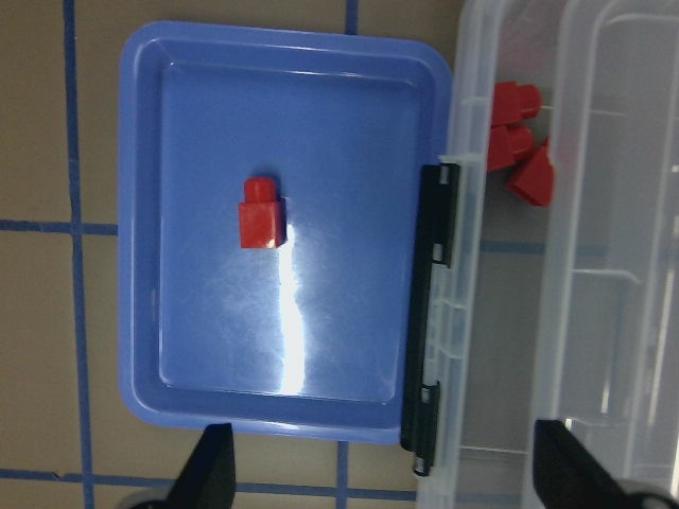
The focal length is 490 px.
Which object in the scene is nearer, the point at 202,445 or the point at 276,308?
the point at 202,445

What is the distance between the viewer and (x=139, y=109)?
0.393m

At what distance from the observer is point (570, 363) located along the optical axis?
441mm

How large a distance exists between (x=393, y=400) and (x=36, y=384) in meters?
0.329

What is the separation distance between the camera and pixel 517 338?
0.440 meters

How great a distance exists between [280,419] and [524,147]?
30.4cm

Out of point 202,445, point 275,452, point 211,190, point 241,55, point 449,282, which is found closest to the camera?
point 202,445

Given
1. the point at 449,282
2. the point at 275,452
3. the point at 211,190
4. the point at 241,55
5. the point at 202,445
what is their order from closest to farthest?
the point at 202,445 < the point at 449,282 < the point at 241,55 < the point at 211,190 < the point at 275,452

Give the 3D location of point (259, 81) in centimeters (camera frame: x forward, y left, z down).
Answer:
(41.3, 7.0, -14.7)

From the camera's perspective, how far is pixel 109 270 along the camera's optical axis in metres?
0.436

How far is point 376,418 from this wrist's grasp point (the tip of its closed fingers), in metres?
0.288

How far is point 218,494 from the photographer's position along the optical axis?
5.03 inches

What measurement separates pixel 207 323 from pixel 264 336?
5.2 centimetres

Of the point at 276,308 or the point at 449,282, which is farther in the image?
the point at 276,308

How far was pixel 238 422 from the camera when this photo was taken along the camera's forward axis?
0.426 meters

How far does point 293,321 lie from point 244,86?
0.207 meters

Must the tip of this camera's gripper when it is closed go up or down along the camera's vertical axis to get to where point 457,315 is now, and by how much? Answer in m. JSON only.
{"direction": "up", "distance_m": 0.026}

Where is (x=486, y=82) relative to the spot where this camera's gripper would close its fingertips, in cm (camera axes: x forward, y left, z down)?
(9.1, -6.1, -14.7)

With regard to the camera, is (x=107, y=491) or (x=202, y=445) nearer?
(x=202, y=445)

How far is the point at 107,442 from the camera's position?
0.459 meters

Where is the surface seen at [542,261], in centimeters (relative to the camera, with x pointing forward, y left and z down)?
(42.9, -17.5, 0.4)

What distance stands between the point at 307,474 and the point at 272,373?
4.09 inches

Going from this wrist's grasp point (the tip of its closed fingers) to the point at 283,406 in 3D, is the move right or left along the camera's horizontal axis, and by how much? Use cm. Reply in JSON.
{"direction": "left", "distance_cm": 6.5}

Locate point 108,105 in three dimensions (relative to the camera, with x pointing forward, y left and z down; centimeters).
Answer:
(41.7, 19.8, -12.8)

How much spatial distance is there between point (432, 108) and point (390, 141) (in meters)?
0.045

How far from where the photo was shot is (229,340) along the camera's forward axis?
0.442 m

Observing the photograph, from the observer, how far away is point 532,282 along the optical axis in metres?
0.433
